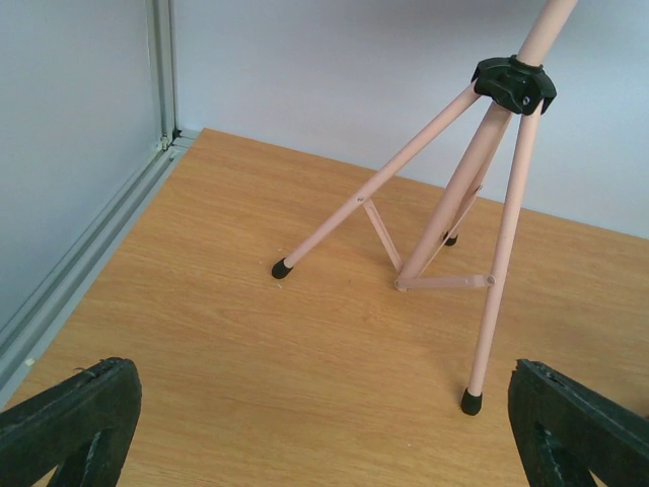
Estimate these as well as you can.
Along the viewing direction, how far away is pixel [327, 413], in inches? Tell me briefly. Pixel [327, 413] lies at roughly 15 in from the camera.
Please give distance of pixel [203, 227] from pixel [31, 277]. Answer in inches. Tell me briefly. Going straight from pixel [203, 227] to pixel [31, 277] covers 8 in.
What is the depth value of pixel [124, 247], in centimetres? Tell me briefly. The z-distance from the camera to pixel [124, 247] is 48 cm.
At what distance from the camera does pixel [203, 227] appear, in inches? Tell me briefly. The distance from the camera to pixel [203, 227] is 21 in.
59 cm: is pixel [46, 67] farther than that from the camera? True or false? False
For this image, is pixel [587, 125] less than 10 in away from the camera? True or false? False
